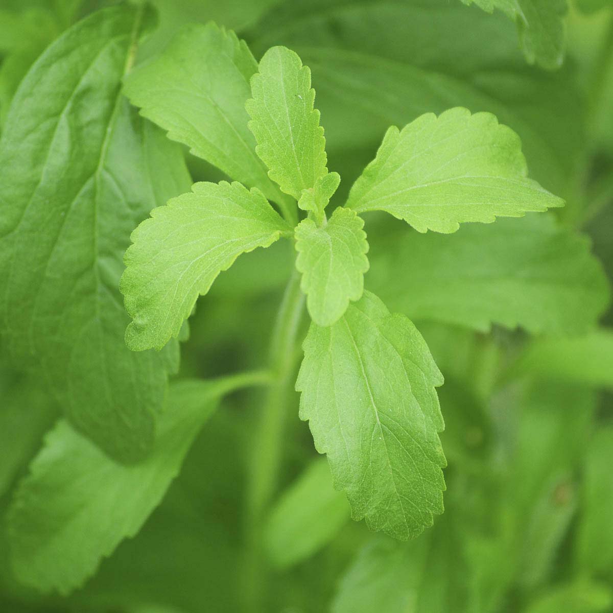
Okay, the large leaf at (97, 493) versus the elongated leaf at (377, 415): which one's closer to the camera? Answer in a sentence. -> Between the large leaf at (97, 493) and the elongated leaf at (377, 415), the one that comes first in depth is the elongated leaf.
What's the length of the vector from the elongated leaf at (377, 415) to the large leaf at (97, 493)? Answer in a sentence. -> A string stretched from the elongated leaf at (377, 415) to the large leaf at (97, 493) would measure 2.1 inches.
What distance is the spot at pixel (120, 453) from the camera at? Answer in a sentence. -> The spot at pixel (120, 453) appears at a camera distance of 6.3 inches.
Could you estimate how far the spot at pixel (485, 281) is from the camera? Answer in a sentence. -> From where the picture was taken, the spot at pixel (485, 281) is about 7.2 inches away.
Tell me the distance between the camera and the spot at pixel (21, 520). Answer in a sentence. -> The camera sees the spot at pixel (21, 520) at a depth of 6.8 inches.
How far away does the spot at pixel (84, 284) sit from the point where this was shot? Answer in a sentence. -> The distance between the lens and the spot at pixel (84, 284) is 6.1 inches.
